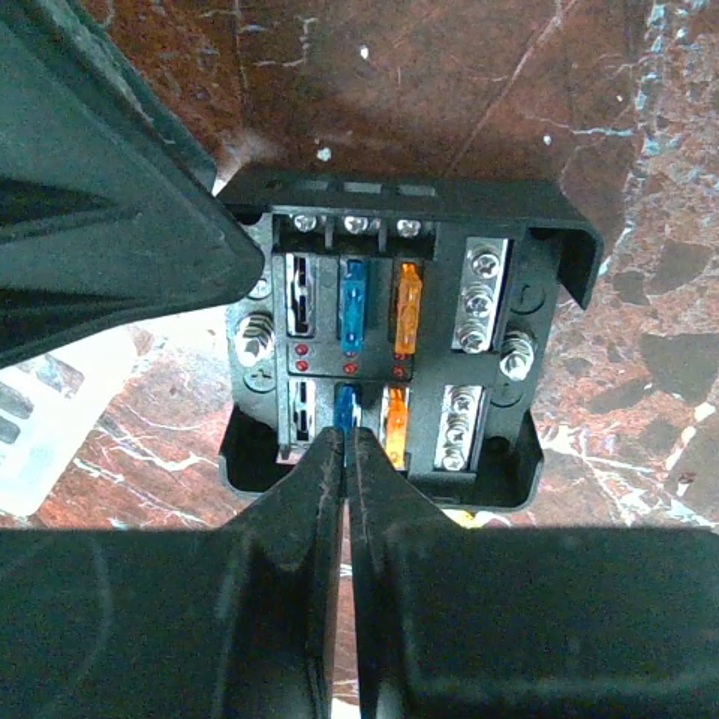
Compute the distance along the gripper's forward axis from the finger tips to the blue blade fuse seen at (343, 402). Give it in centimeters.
0.8 cm
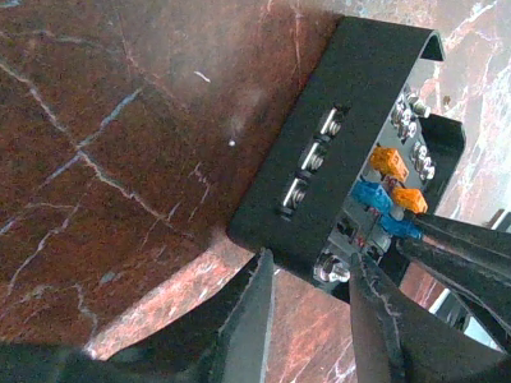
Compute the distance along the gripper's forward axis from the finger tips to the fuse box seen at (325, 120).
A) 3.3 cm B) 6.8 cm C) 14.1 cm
A)
